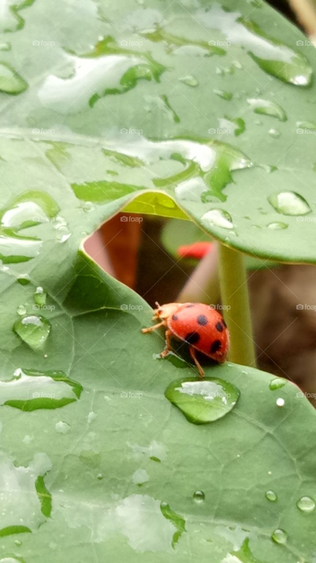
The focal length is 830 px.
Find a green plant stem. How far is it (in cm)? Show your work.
Pixel: (236, 305)
Opposite edges: (227, 246), (245, 365)
Apparent span = √((245 - 227)² + (365 - 246)²) = 120 px
Actual span ≈ 1.3 cm
Distance = focal length × actual span / apparent span = 830 × 1.3 / 120 = 9.0 cm
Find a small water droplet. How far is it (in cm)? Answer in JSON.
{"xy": [203, 398], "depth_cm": 6.8}
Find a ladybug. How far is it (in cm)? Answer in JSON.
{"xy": [193, 330], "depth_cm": 7.3}
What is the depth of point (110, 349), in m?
0.068
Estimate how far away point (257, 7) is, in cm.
8.2
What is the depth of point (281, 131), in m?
0.078
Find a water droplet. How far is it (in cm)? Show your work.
Pixel: (98, 77)
Opposite edges: (39, 98), (150, 56)
Apparent span = √((150 - 39)² + (98 - 56)²) = 119 px
Actual span ≈ 1.1 cm
Distance = focal length × actual span / apparent span = 830 × 1.1 / 119 = 7.7 cm
